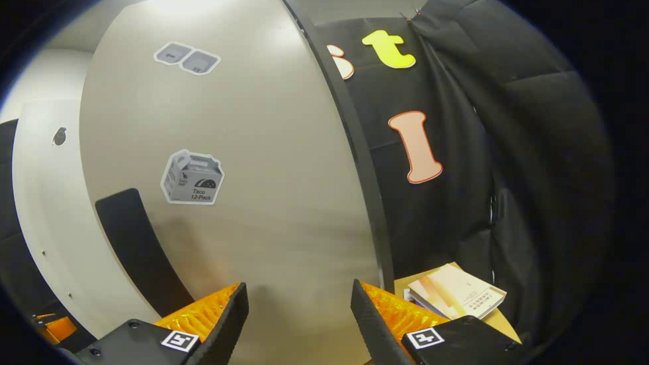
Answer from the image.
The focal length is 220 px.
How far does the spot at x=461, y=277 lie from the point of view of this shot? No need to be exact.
18 inches.
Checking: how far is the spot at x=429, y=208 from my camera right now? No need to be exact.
30 inches.
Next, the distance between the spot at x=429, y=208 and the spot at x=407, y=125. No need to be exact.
15 inches.
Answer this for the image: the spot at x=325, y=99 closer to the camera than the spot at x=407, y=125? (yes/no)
Yes.
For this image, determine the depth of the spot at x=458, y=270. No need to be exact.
19 inches.
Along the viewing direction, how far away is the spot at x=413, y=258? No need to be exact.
30 inches.
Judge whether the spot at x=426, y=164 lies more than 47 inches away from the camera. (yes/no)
No.
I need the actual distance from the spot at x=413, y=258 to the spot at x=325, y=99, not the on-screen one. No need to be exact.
31 inches.
